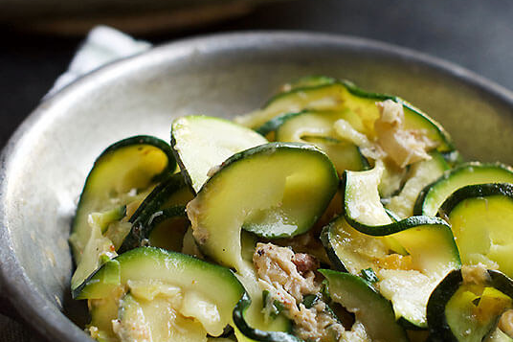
Q1. Depth of the serving of zucchini casserole seen at [307, 252] from the viewer?
A1. About 41.3 cm.

Q2. Please tell me whether pixel [290, 196] or pixel [401, 80] is farther from the camera.
A2. Pixel [401, 80].

Q3. Depth to the zucchini slice seen at [345, 102], please.
A3. About 45.9 cm.

